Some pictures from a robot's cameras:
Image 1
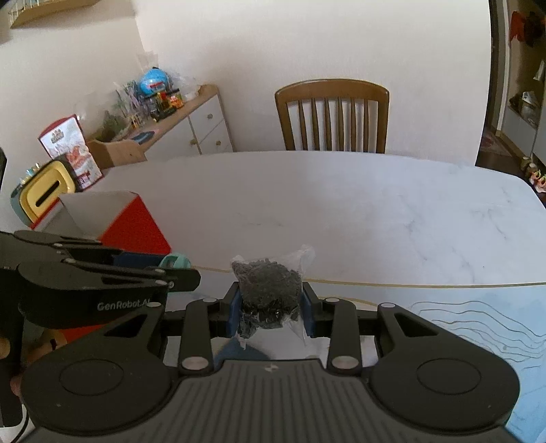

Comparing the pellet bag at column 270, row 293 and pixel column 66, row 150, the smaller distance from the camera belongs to the pellet bag at column 270, row 293.
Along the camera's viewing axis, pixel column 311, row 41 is 0.819 m out.
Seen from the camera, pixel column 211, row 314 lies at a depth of 0.094 m.
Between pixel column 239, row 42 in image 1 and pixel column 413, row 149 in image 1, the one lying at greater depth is pixel column 413, row 149 in image 1.
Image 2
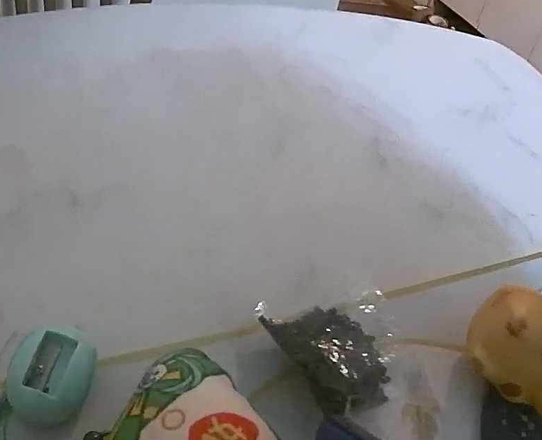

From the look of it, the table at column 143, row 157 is 0.274 m from the camera.
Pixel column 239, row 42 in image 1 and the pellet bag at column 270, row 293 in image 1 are 1.122 m apart.
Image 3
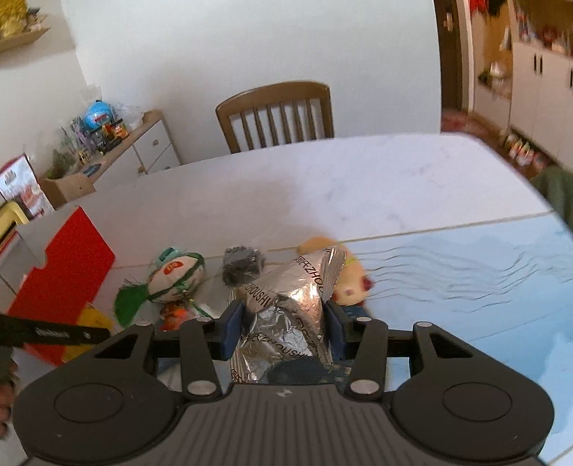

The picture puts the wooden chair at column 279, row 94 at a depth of 0.958 m.
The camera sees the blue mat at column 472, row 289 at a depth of 0.229 m.
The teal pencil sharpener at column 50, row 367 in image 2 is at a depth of 0.166 m.
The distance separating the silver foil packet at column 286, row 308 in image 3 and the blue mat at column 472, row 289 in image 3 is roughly 0.215 m.
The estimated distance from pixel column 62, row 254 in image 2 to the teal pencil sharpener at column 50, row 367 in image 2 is 0.068 m.
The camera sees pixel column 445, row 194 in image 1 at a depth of 0.345 m.
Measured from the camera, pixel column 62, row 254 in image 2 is 0.220 m away.
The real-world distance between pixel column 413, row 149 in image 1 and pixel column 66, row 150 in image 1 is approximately 1.360 m.
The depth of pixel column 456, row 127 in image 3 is 2.060 m.
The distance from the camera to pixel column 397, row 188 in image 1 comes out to 0.374 m.
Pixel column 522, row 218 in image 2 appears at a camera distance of 0.330 m.
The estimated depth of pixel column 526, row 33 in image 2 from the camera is 1.945 m.
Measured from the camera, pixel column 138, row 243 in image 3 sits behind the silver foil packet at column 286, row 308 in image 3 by 0.281 m.
